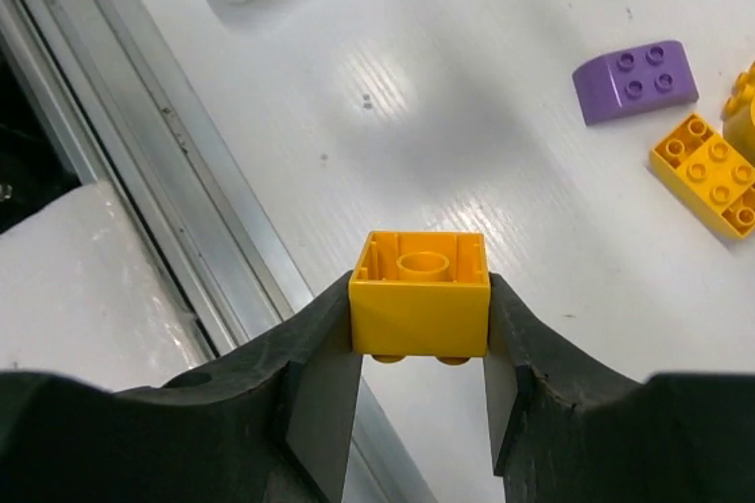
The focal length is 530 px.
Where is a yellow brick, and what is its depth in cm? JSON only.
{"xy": [720, 186], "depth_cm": 26.3}
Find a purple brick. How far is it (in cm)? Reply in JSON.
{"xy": [645, 78], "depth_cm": 27.8}
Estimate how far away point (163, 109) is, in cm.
32.3
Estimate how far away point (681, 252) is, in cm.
27.9
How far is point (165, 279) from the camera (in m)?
0.301
